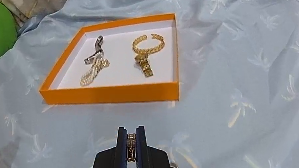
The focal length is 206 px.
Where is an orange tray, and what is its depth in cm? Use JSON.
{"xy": [109, 95], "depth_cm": 27.3}
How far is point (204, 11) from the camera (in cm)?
37.5
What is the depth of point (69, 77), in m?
0.358
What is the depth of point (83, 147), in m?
0.235
